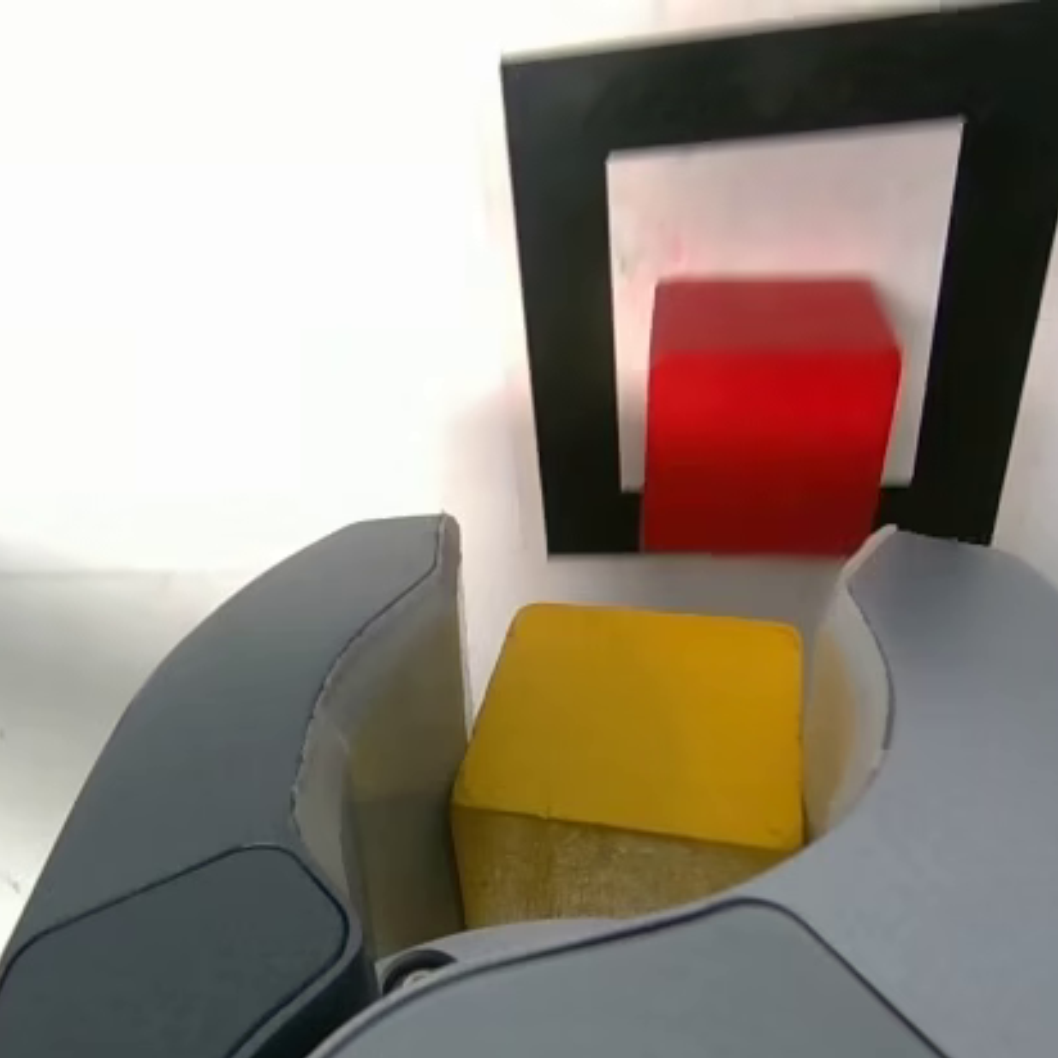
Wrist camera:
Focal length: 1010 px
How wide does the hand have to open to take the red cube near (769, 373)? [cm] 3.9 cm
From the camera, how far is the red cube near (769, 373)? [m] 0.164 m
